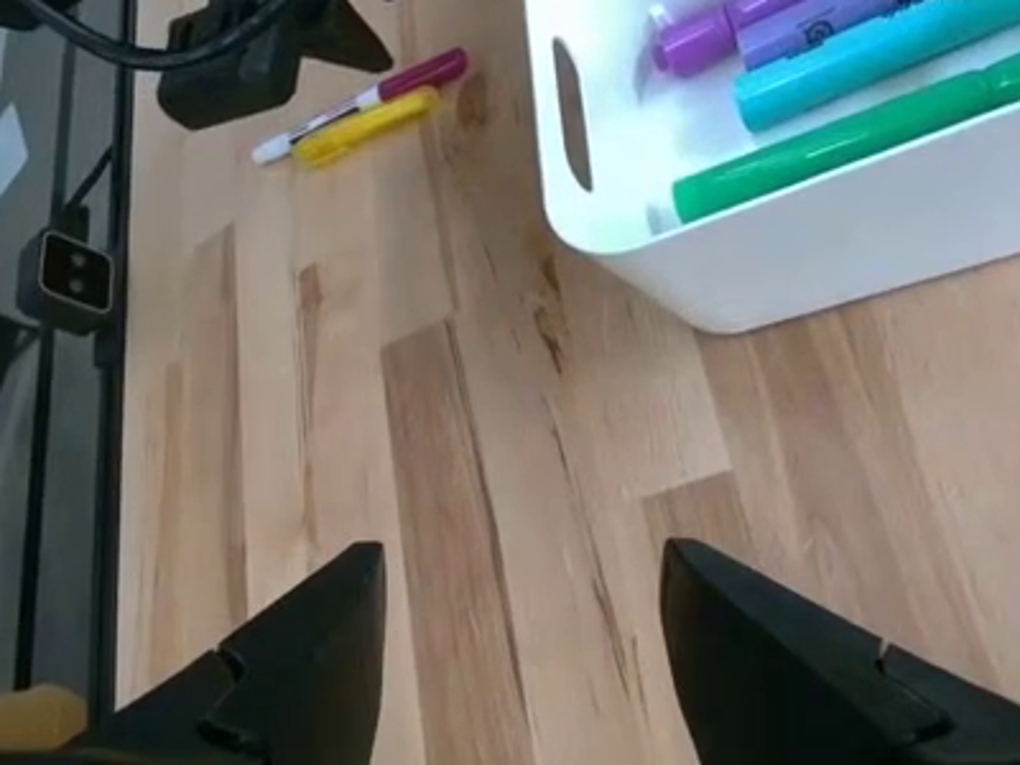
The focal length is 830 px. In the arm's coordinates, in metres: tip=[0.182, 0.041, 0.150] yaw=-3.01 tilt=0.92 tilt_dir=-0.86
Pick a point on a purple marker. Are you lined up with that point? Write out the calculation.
Purple marker: pixel (697, 39)
Spot straight below the gripper: (831, 665)
Gap right in the picture ≈ -0.006 m
Gap up in the picture ≈ 0.212 m
Picture right, in the arm's axes = (cos(yaw), sin(yaw)) = (cos(-3.01), sin(-3.01)) = (-0.991, -0.131)
Picture up, in the arm's axes = (-sin(yaw), cos(yaw)) = (0.131, -0.991)
Move = gap right · picture right + gap up · picture up = -0.006 · (-0.991, -0.131) + 0.212 · (0.131, -0.991) = (0.034, -0.209) m
Goal = tip + move = (0.182, 0.041) + (0.034, -0.209) = (0.216, -0.168) m
Distance to move = √(0.034² + (-0.209)²) = 0.212 m
Lined up (within 0.02 m)? 0.212 ≥ 0.02, so no
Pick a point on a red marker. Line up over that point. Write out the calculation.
Red marker: pixel (442, 70)
Spot straight below the gripper: (831, 665)
Gap right in the picture ≈ -0.123 m
Gap up in the picture ≈ 0.268 m
Picture right, in the arm's axes = (cos(yaw), sin(yaw)) = (cos(-3.01), sin(-3.01)) = (-0.991, -0.131)
Picture up, in the arm's axes = (-sin(yaw), cos(yaw)) = (0.131, -0.991)
Move = gap right · picture right + gap up · picture up = -0.123 · (-0.991, -0.131) + 0.268 · (0.131, -0.991) = (0.157, -0.249) m
Goal = tip + move = (0.182, 0.041) + (0.157, -0.249) = (0.339, -0.208) m
Distance to move = √(0.157² + (-0.249)²) = 0.294 m
Already lined up (within 0.02 m)? 0.294 ≥ 0.02, so no
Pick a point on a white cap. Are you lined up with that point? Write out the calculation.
White cap: pixel (271, 151)
Spot straight below the gripper: (831, 665)
Gap right in the picture ≈ -0.234 m
Gap up in the picture ≈ 0.275 m
Picture right, in the arm's axes = (cos(yaw), sin(yaw)) = (cos(-3.01), sin(-3.01)) = (-0.991, -0.131)
Picture up, in the arm's axes = (-sin(yaw), cos(yaw)) = (0.131, -0.991)
Move = gap right · picture right + gap up · picture up = -0.234 · (-0.991, -0.131) + 0.275 · (0.131, -0.991) = (0.268, -0.242) m
Goal = tip + move = (0.182, 0.041) + (0.268, -0.242) = (0.450, -0.201) m
Distance to move = √(0.268² + (-0.242)²) = 0.361 m
Lined up (within 0.02 m)? 0.361 ≥ 0.02, so no
